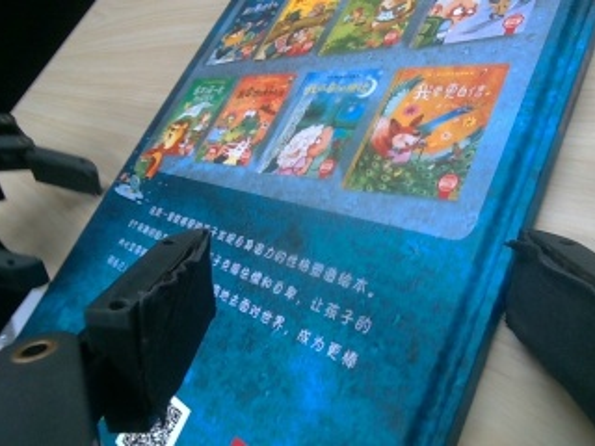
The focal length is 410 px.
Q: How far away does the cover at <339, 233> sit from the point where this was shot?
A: I'd estimate 14.1 cm.
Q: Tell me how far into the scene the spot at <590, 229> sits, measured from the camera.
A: Maybe 10.1 cm.
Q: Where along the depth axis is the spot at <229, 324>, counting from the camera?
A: The depth is 14.4 cm.
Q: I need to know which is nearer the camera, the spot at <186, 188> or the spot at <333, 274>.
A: The spot at <333, 274>, by the look of it.
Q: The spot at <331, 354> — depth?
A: I'd say 12.2 cm.
